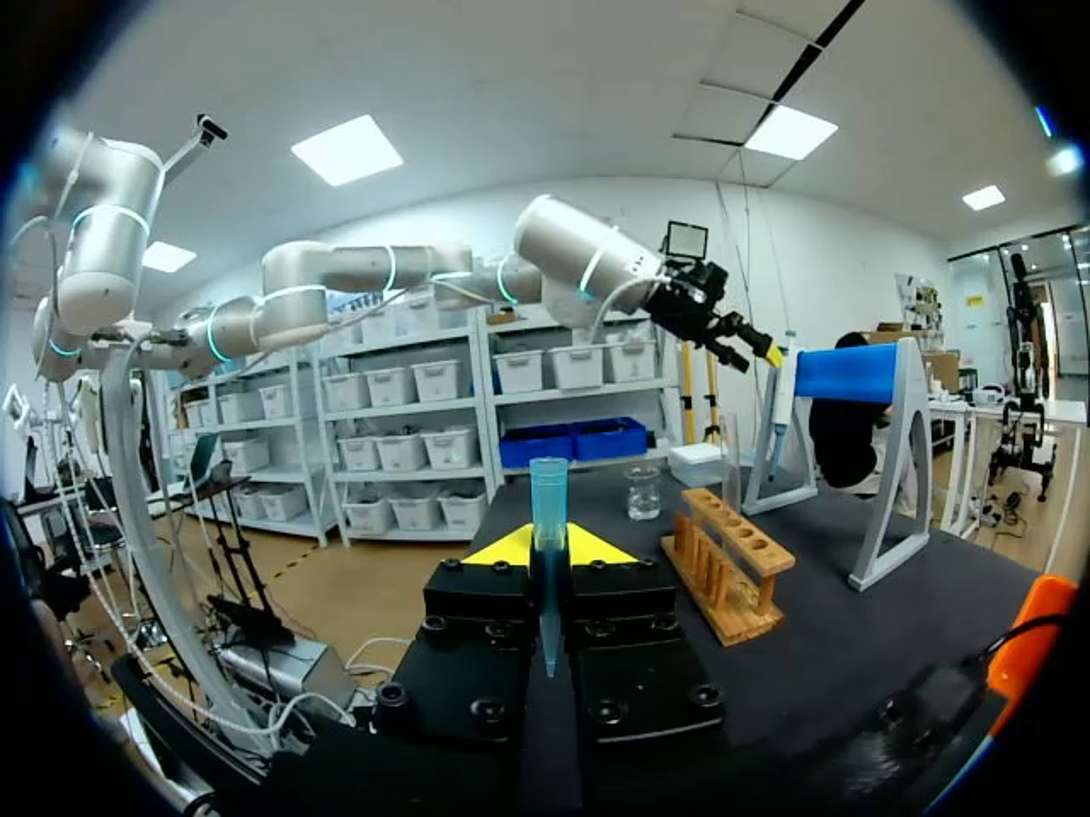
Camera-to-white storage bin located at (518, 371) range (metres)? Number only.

2.090

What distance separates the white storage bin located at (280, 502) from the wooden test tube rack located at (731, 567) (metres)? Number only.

3.052

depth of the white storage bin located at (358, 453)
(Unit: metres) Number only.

2.160

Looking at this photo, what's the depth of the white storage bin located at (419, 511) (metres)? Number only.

2.120

